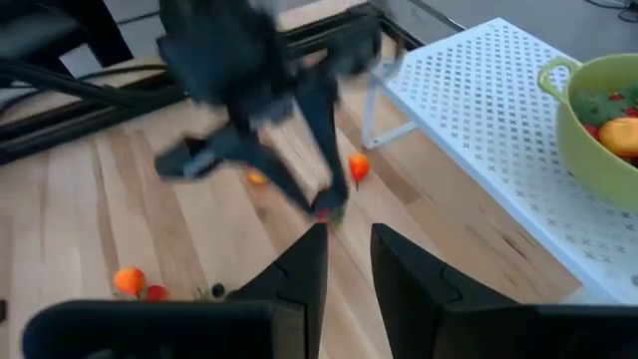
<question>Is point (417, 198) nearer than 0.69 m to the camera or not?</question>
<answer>Yes.</answer>
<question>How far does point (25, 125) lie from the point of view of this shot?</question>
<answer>It's roughly 52.1 cm from the lens.</answer>
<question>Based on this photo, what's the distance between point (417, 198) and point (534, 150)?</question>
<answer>I'd say 16.1 cm.</answer>
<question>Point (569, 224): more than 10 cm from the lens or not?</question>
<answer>Yes.</answer>
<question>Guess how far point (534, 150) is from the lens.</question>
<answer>30.2 cm or so.</answer>
